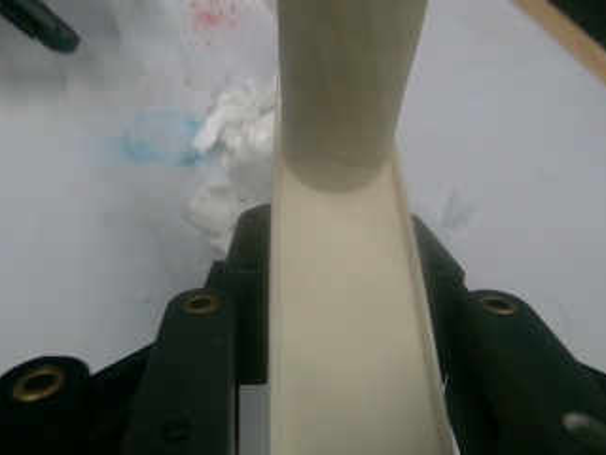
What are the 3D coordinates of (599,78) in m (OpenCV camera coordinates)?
(0.276, -0.139, 0.388)

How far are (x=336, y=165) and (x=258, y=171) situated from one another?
0.501ft

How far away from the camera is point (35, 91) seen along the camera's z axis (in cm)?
24.1

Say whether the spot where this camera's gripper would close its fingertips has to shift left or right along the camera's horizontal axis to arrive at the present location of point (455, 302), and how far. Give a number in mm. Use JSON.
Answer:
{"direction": "right", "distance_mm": 22}

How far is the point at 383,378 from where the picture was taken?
0.225ft

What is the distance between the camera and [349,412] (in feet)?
0.215

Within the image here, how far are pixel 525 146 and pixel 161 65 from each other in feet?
0.878

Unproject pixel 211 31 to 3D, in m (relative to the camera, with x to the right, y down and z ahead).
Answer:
(-0.069, -0.147, 0.306)

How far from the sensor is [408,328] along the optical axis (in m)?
0.074

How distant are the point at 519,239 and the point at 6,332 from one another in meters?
0.277

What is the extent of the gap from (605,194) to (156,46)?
1.101 feet

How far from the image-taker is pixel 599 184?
0.994 feet

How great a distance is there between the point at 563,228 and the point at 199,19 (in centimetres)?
29.8

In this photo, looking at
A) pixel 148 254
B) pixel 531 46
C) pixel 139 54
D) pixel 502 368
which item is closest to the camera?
pixel 502 368

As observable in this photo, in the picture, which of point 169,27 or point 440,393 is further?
point 169,27

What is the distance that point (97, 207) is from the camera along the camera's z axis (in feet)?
0.685

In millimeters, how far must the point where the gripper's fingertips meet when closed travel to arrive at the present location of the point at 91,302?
126

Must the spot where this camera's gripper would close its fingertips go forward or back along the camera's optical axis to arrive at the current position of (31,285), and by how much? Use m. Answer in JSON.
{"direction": "forward", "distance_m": 0.069}

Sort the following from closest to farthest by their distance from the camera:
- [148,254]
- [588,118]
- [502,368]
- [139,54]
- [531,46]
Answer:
[502,368] < [148,254] < [139,54] < [588,118] < [531,46]

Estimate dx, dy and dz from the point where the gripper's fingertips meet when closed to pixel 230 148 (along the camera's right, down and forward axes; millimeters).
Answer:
(-50, -54, 135)

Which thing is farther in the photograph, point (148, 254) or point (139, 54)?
point (139, 54)

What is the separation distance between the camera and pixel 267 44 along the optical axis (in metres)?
0.311

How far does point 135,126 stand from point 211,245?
93 mm

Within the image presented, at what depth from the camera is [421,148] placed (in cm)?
28.4

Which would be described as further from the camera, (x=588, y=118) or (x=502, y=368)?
(x=588, y=118)

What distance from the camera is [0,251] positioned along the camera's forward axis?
0.613 feet

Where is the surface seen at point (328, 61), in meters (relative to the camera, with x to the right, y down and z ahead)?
(0.004, -0.029, 0.073)
